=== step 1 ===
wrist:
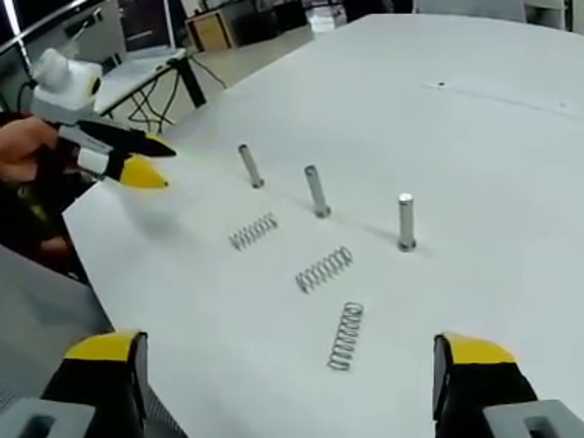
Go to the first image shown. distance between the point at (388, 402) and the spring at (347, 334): 0.064 meters
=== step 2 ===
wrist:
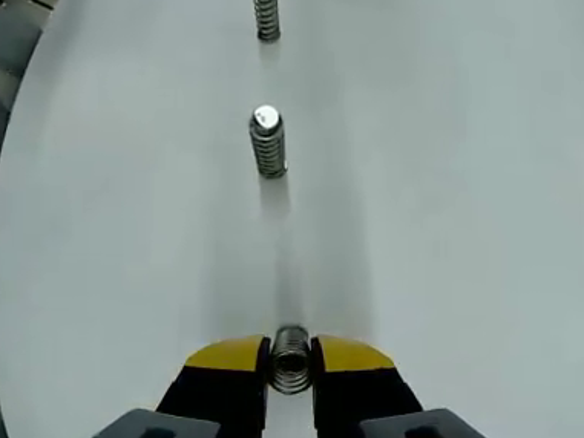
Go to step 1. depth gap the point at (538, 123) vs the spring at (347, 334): 0.106 meters
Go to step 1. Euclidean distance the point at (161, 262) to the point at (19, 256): 0.186 meters
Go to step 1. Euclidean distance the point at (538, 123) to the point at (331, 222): 0.332 meters
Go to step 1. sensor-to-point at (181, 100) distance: 2.933 meters
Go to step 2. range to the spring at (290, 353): 0.112 meters
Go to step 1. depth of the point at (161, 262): 0.352 meters
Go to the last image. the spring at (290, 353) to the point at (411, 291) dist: 0.090 meters
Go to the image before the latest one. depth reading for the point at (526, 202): 0.266 meters
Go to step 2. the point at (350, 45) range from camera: 0.210 meters
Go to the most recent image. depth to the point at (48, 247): 0.175 meters
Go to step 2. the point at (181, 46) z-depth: 0.210 meters
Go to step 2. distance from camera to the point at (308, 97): 0.199 meters
